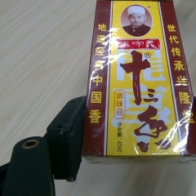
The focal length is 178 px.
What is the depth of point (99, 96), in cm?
8.5
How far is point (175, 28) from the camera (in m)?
0.10
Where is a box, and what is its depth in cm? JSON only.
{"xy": [140, 82], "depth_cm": 8.8}
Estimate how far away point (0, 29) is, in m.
0.26
